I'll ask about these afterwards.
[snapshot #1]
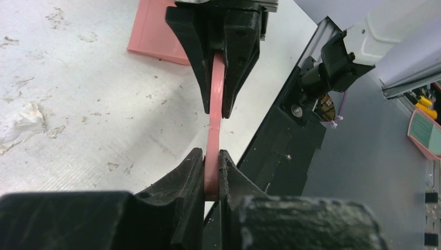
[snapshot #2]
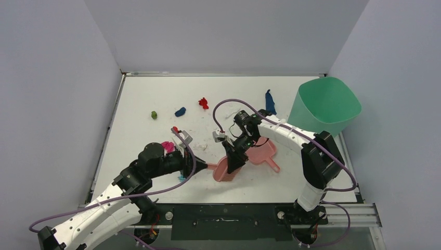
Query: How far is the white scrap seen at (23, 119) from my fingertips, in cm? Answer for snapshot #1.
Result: About 23.9 cm.
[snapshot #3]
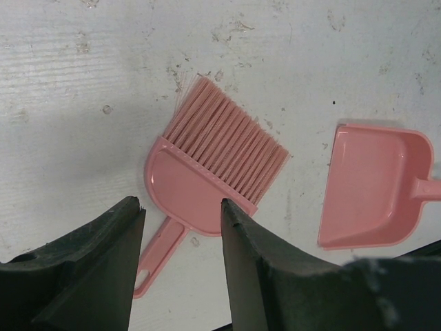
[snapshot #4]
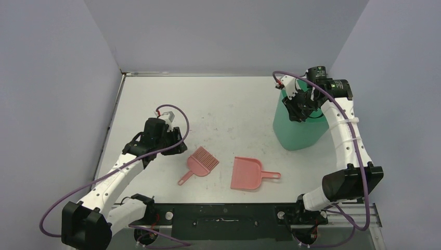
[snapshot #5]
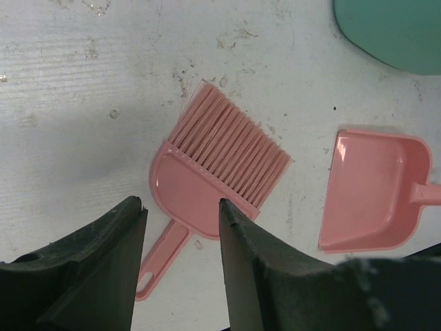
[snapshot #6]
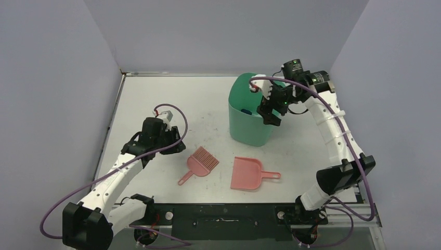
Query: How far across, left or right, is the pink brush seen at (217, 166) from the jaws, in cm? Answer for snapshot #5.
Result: Right 3.0 cm.
